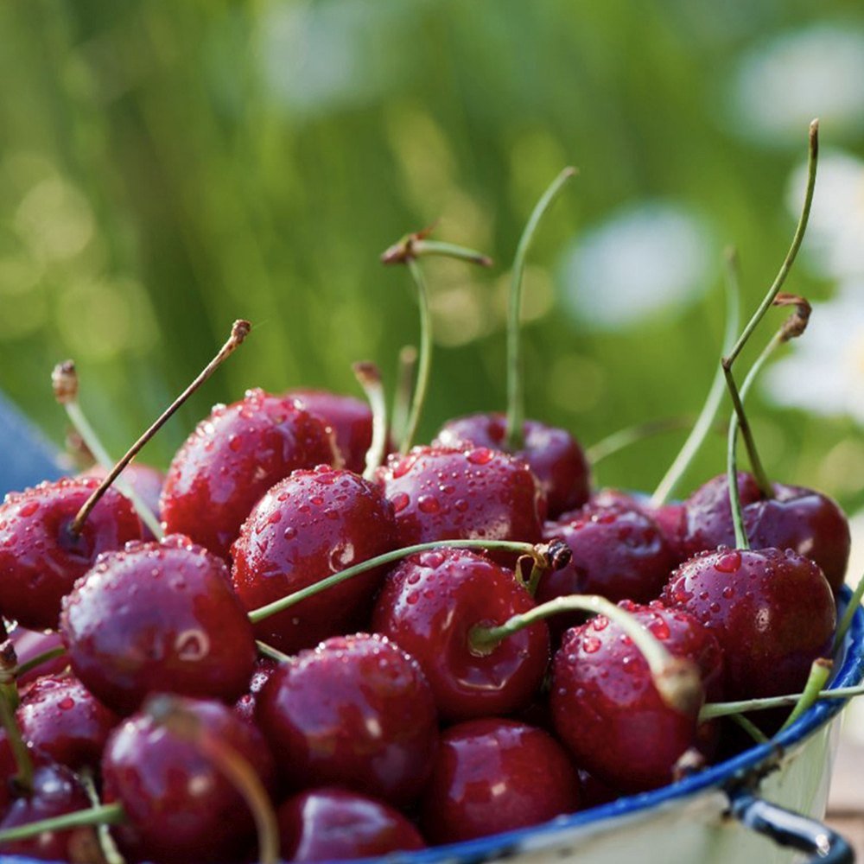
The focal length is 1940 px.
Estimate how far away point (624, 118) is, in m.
0.623
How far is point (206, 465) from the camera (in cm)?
27.5
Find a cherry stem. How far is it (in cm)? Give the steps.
Pixel: (492, 545)
Opposite edges: (249, 613), (565, 545)
Size in the image = √((565 − 249)² + (613 − 545)²) = 323 px
True size ≈ 4.1 cm
Depth = focal length × true size ÷ size in the image = 1940 × 4.1 ÷ 323 = 24.6 cm
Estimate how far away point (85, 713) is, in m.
0.237
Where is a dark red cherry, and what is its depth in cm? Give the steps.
Pixel: (157, 626)
Opposite edges: (62, 618), (252, 635)
Size in the image = √((252 − 62)² + (635 − 618)²) = 191 px
True size ≈ 2.3 cm
Depth = focal length × true size ÷ size in the image = 1940 × 2.3 ÷ 191 = 23.4 cm
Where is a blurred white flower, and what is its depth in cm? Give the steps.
Pixel: (636, 265)
Opposite edges: (562, 300), (708, 232)
Size in the image = √((708 − 562)² + (300 − 232)²) = 161 px
True size ≈ 5.2 cm
Depth = focal length × true size ÷ size in the image = 1940 × 5.2 ÷ 161 = 62.7 cm
